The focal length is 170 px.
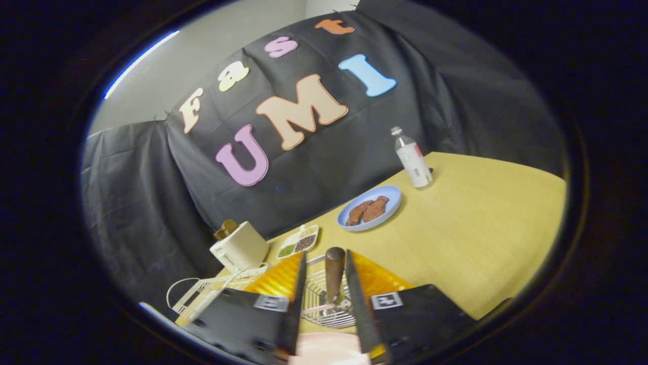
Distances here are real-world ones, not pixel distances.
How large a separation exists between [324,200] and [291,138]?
1.233 ft

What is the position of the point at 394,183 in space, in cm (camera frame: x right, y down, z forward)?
(23.3, -2.3, 54.3)

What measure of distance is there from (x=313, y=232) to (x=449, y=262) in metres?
0.416

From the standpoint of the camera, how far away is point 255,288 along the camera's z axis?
7.9 centimetres

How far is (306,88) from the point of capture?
0.648 meters

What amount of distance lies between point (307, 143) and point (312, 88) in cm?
31.8

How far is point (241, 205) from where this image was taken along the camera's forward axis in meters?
0.849

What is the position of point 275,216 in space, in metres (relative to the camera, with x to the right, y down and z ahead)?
(-0.277, 0.169, 0.848)

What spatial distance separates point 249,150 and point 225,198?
360 millimetres

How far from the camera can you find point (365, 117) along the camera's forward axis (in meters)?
0.641

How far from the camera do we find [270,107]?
693 millimetres

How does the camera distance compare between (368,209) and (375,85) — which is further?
(375,85)

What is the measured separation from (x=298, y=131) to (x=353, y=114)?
0.264 m

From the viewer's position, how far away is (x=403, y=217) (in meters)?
0.343

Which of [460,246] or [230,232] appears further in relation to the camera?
[230,232]

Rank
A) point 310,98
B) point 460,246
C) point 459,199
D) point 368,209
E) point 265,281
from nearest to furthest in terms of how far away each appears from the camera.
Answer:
1. point 265,281
2. point 460,246
3. point 459,199
4. point 368,209
5. point 310,98

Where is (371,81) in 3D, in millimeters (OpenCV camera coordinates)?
(199, -555, 580)

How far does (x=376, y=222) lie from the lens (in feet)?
1.166

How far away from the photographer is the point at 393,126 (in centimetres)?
62.2

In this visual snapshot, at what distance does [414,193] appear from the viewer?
40.1cm

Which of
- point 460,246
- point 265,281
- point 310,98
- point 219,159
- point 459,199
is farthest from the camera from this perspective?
point 219,159

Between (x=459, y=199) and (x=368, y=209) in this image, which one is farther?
(x=368, y=209)

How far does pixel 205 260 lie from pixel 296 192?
2.428 feet
